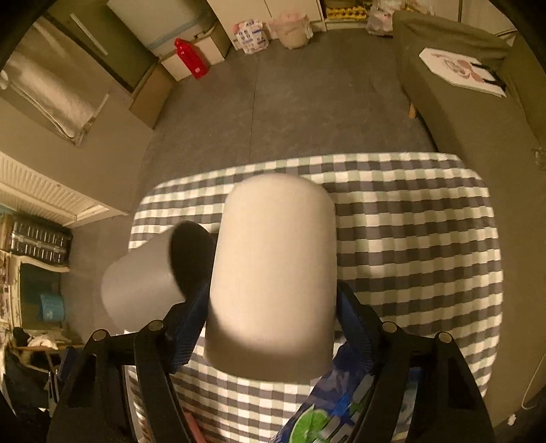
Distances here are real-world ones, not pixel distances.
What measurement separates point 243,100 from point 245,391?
1.15 meters

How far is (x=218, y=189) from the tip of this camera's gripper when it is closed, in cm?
10.9

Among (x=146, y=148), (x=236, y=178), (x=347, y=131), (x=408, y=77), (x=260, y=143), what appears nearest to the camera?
(x=236, y=178)

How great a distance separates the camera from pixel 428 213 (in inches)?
5.08

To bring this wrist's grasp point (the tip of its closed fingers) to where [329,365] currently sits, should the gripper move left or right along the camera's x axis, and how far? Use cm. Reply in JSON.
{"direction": "right", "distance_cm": 2.7}

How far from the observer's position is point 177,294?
0.10 metres

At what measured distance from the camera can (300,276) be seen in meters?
0.09

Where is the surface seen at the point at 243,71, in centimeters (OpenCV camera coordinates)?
(-18.3, -98.3, 103.8)

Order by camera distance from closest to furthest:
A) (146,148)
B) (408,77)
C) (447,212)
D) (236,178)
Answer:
(447,212), (236,178), (408,77), (146,148)

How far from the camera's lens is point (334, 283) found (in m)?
0.10

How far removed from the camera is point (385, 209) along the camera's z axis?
0.14 meters

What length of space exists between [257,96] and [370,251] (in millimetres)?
1054

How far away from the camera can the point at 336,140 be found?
0.72 m

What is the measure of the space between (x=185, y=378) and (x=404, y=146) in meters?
0.89

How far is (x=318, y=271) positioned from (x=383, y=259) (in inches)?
2.70

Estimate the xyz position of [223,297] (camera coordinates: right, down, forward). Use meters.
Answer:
(-0.022, 0.031, 0.088)

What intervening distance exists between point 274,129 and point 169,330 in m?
0.89

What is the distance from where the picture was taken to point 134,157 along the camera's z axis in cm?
102.1

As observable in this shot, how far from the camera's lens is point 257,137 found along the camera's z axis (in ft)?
2.75

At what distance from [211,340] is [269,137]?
852 millimetres

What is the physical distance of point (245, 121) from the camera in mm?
889

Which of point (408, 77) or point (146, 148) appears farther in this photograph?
point (146, 148)

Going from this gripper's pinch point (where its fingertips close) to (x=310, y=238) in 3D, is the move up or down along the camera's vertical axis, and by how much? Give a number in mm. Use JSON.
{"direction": "up", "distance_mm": 32}

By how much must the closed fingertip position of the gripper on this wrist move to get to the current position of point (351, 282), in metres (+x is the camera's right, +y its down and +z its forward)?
(0.054, 0.001, 0.007)

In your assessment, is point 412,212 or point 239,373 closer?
point 239,373

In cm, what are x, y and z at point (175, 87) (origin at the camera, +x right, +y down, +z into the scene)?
(-77.1, -112.9, 126.2)

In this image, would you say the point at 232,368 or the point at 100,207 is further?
the point at 100,207
